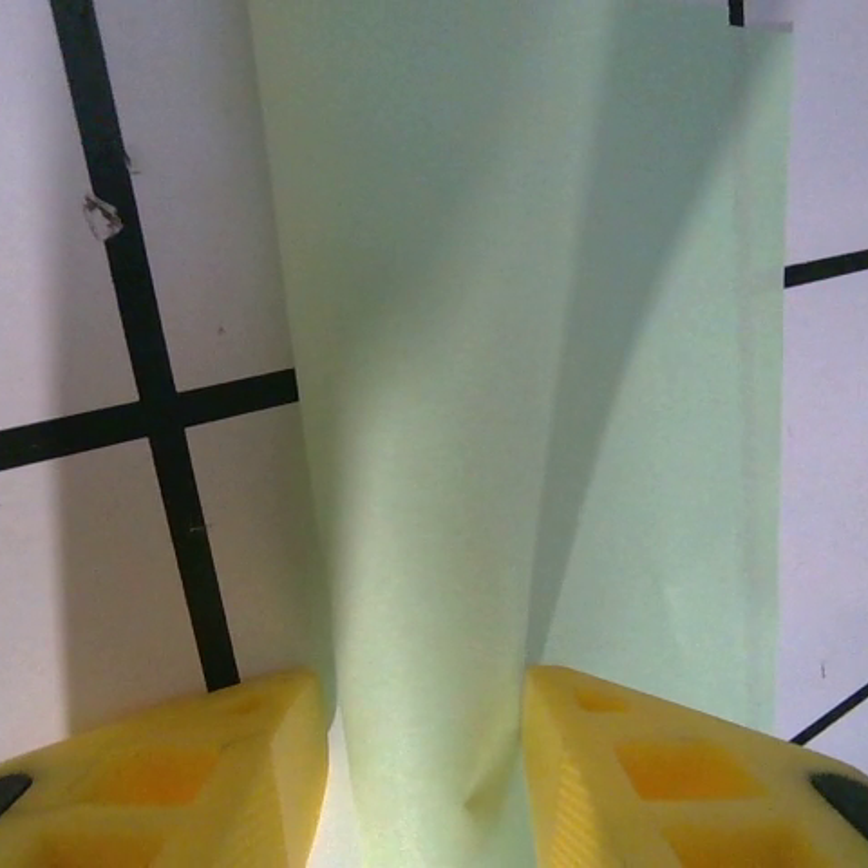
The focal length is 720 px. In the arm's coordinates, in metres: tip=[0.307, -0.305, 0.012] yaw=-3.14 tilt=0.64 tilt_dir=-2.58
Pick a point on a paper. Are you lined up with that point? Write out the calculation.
Paper: pixel (528, 194)
Spot straight below the gripper: (402, 689)
Offset right in the image ≈ 0.018 m
Offset up in the image ≈ 0.066 m
Image right, in the arm's axes = (cos(yaw), sin(yaw)) = (cos(-3.14), sin(-3.14)) = (-1.000, -0.002)
Image up, in the arm's axes = (-sin(yaw), cos(yaw)) = (0.002, -1.000)
Move = offset right × image right + offset up × image up = 0.018 × (-1.000, -0.002) + 0.066 × (0.002, -1.000) = (-0.018, -0.066) m
New position = tip + move = (0.307, -0.305) + (-0.018, -0.066) = (0.289, -0.371) m
Distance to move = √((-0.018)² + (-0.066)²) = 0.068 m
Lined up (within 0.02 m)? 0.068 ≥ 0.02, so no
